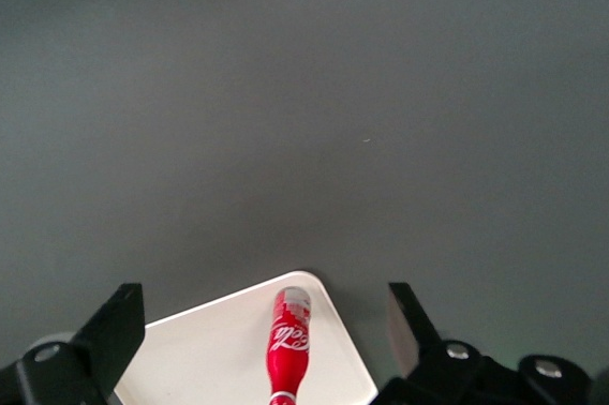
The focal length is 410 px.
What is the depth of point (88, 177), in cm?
55.0
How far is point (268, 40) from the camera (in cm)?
48.6
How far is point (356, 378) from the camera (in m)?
0.619
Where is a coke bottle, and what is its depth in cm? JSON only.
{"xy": [287, 345], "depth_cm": 48.1}
